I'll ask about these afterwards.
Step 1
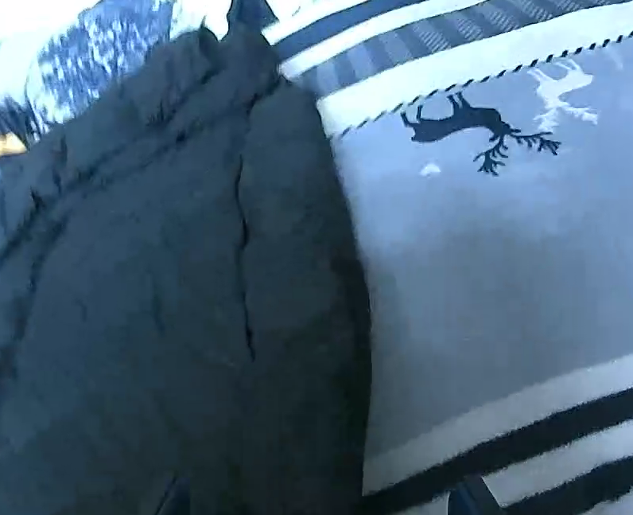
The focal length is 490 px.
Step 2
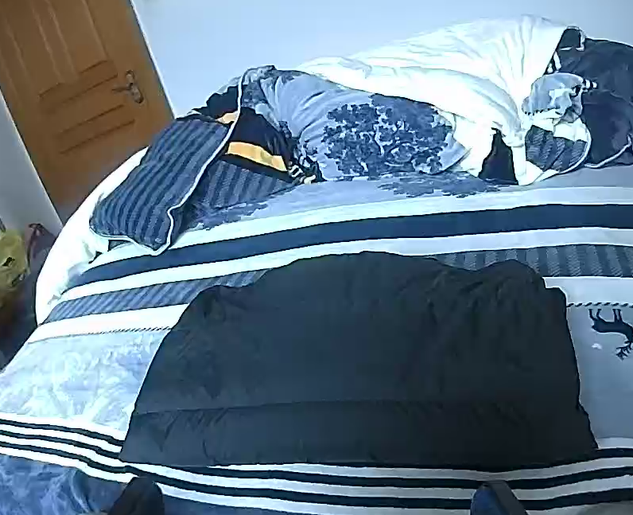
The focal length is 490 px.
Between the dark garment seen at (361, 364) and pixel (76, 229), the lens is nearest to the dark garment seen at (361, 364).
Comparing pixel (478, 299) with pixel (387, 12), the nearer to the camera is pixel (478, 299).
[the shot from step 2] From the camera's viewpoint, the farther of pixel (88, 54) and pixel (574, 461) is pixel (88, 54).
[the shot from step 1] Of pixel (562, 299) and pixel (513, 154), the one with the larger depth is pixel (513, 154).
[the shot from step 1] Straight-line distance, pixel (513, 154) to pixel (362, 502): 8 inches.
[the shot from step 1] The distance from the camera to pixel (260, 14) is 28 inches.
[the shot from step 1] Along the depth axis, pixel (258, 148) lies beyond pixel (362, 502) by 7 inches.
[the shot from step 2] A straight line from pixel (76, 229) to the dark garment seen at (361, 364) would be 45 inches long.
